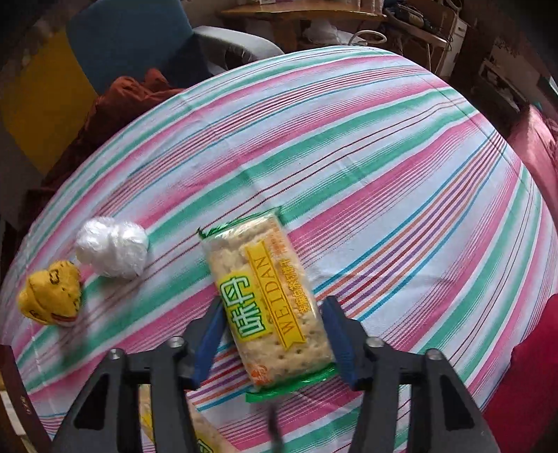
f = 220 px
Prompt: What is the distance between the spot at (420,237) and the spot at (253,75), measured point to point (centimeters)? Just the number.
Response: 26

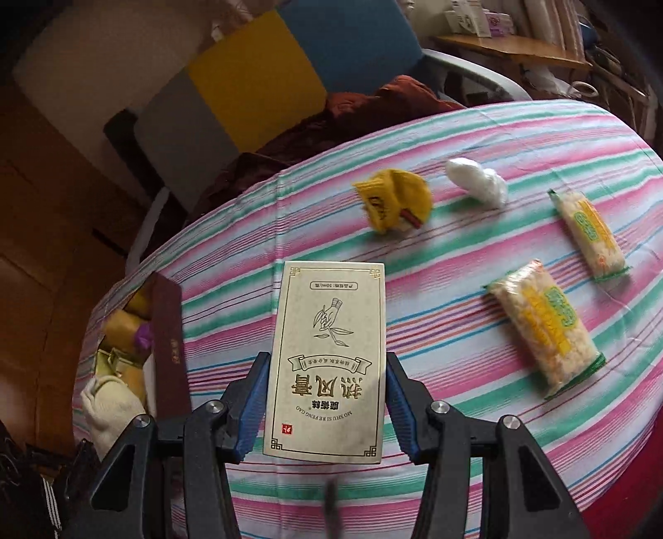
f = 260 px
Prompt: What is the distance between the spot at (293,152) and the spot at (410,244), measured point to point (centimeters)? Just the number.
Response: 56

